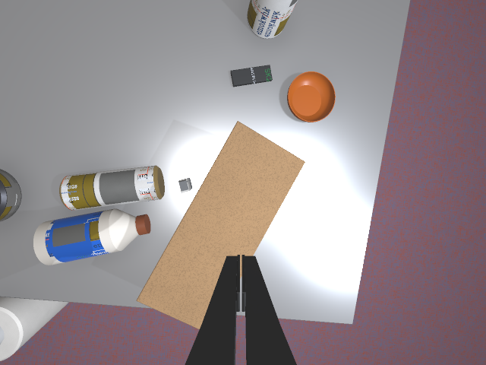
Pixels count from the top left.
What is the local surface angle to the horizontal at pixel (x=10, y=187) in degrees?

90

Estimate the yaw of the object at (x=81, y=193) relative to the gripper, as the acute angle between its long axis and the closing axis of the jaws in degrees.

7

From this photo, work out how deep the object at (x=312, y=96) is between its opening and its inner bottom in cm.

2.2

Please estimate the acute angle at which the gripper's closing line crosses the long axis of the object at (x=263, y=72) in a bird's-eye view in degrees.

11

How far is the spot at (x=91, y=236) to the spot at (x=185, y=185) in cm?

14.3

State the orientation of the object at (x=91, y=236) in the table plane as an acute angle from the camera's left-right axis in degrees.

10

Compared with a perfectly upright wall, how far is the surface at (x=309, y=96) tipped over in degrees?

90

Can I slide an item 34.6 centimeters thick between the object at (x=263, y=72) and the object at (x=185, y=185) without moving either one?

No.

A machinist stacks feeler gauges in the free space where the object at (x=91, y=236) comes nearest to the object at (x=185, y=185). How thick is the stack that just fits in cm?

6.6

